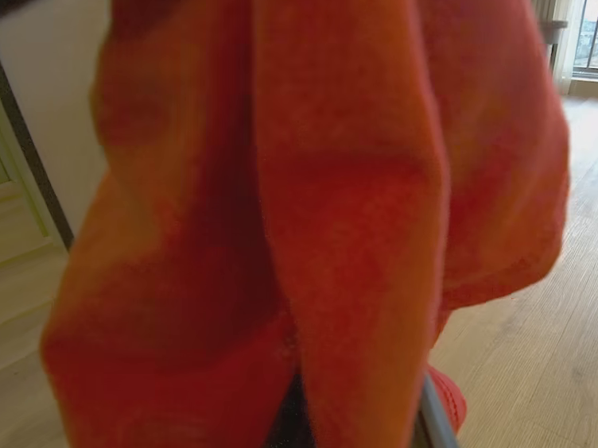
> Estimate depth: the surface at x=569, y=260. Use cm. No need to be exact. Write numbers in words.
One hundred one centimetres.
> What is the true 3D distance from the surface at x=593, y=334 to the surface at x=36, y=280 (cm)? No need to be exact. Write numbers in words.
One hundred forty-eight centimetres.
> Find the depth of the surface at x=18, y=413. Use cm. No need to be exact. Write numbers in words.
Eighty-one centimetres.
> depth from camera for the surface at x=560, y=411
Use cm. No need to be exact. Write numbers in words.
Sixty-three centimetres.
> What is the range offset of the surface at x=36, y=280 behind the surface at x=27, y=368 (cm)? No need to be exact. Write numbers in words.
Thirty-three centimetres.
